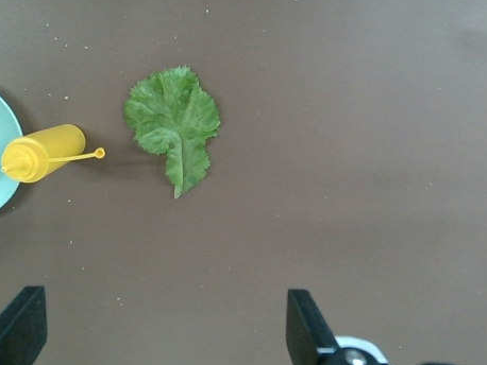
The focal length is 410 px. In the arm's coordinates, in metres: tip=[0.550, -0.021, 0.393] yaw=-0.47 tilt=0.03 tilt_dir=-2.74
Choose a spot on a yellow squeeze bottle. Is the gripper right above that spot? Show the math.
Yellow squeeze bottle: at (37, 153)
Where the gripper would land: (192, 154)
Error right in the picture ≈ -0.151 m
Error up in the picture ≈ 0.023 m
Picture right, in the arm's axes = (cos(yaw), sin(yaw)) = (cos(-0.47), sin(-0.47)) = (0.892, -0.453)
Picture up, in the arm's axes = (-sin(yaw), cos(yaw)) = (0.453, 0.892)
Move = error right × picture right + error up × picture up = -0.151 × (0.892, -0.453) + 0.023 × (0.453, 0.892) = (-0.124, 0.089) m
Goal = tip + move = (0.550, -0.021) + (-0.124, 0.089) = (0.426, 0.068) m
Length of the move = √((-0.124)² + 0.089²) = 0.153 m
Lined up (within 0.02 m)? 0.153 ≥ 0.02, so no
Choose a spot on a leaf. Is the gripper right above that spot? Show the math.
Leaf: at (171, 116)
Where the gripper would land: (192, 154)
Error right in the picture ≈ -0.026 m
Error up in the picture ≈ 0.051 m
Picture right, in the arm's axes = (cos(yaw), sin(yaw)) = (cos(-0.47), sin(-0.47)) = (0.892, -0.453)
Picture up, in the arm's axes = (-sin(yaw), cos(yaw)) = (0.453, 0.892)
Move = error right × picture right + error up × picture up = -0.026 × (0.892, -0.453) + 0.051 × (0.453, 0.892) = (0.000, 0.057) m
Goal = tip + move = (0.550, -0.021) + (0.000, 0.057) = (0.550, 0.036) m
Length of the move = √(0.000² + 0.057²) = 0.057 m
Lined up (within 0.02 m)? 0.057 ≥ 0.02, so no
